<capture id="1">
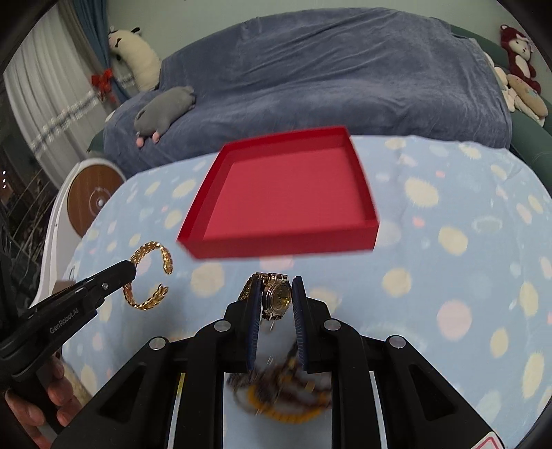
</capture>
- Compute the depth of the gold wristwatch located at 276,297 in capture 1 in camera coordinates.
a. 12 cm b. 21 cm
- a.
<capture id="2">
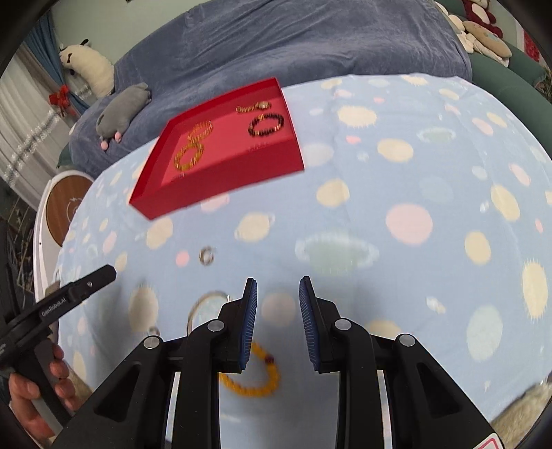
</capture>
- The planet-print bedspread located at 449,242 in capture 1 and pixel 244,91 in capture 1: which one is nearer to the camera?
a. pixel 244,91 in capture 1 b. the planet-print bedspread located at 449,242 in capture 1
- b.
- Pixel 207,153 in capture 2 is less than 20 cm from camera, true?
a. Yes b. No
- b.
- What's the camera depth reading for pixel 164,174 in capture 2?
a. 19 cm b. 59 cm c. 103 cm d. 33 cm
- d.
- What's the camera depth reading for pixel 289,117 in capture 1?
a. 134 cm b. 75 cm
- b.
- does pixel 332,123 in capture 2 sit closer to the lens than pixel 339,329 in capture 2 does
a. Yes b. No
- b.
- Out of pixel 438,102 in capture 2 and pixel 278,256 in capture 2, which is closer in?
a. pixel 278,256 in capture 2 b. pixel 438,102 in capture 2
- a.
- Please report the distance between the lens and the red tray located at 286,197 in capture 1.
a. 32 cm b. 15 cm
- a.
